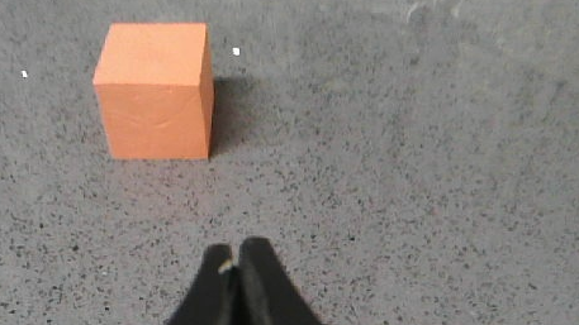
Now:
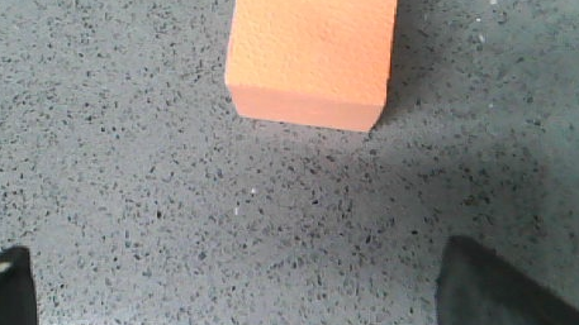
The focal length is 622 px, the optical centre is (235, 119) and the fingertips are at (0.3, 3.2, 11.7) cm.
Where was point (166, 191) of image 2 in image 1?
[49, 210]
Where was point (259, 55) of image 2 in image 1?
[117, 69]
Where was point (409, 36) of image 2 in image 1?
[234, 108]
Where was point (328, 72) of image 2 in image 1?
[162, 72]
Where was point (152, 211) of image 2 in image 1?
[36, 224]
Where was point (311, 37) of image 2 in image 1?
[151, 60]
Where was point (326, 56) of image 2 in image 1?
[161, 66]
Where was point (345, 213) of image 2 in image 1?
[192, 207]
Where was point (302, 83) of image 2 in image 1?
[145, 78]
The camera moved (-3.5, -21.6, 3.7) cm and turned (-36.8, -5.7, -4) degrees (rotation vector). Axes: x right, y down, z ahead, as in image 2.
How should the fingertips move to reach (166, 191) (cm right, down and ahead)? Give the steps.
In image 1: (49, 210)
Lens distortion: small
Corrected for the turn = (49, 210) rotated by (36.8, 5.7, 4) degrees = (106, -229)
Disparity in y = -229 - 191 = -420 px
Pixels from centre = -229 - 119 = -348 px
Depth = (focal length * move down - pixels from centre * move ahead) / disparity = (622 * (-21.6) - (-348) * 3.7) / (-420) = (-13435.2 - (-1287.6)) / (-420) = -12147.6 / (-420) = 28.9 cm
Right of the camera = (x - centre x) * depth / focal length = (166 - 235) * 28.9 / 622 = -3.2 cm
Down from the camera = (y - centre y) * depth / focal length = (191 - 119) * 28.9 / 622 = 3.3 cm
Offset = (right, down, depth) - fingertips = (-3.2, 3.3, 28.9) - (0.3, 3.2, 11.7) = (-3.5, 0.1, 17.2) cm
Would the fingertips close on that exact spot? no
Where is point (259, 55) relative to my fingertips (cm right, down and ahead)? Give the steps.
In image 1: (117, 69)
Lens distortion: small
Corrected for the turn = (117, 69) rotated by (36.8, 5.7, 4) degrees = (177, -434)
Disparity in y = -434 - 55 = -489 px
Pixels from centre = -434 - 119 = -553 px
Depth = (focal length * move down - pixels from centre * move ahead) / disparity = (622 * (-21.6) - (-553) * 3.7) / (-489) = (-13435.2 - (-2046.1)) / (-489) = -11389.1 / (-489) = 23.3 cm
Right of the camera = (x - centre x) * depth / focal length = (259 - 235) * 23.3 / 622 = 0.9 cm
Down from the camera = (y - centre y) * depth / focal length = (55 - 119) * 23.3 / 622 = -2.4 cm
Offset = (right, down, depth) - fingertips = (0.9, -2.4, 23.3) - (0.3, 3.2, 11.7) = (0.6, -5.6, 11.6) cm
Would the fingertips close on that exact spot? no
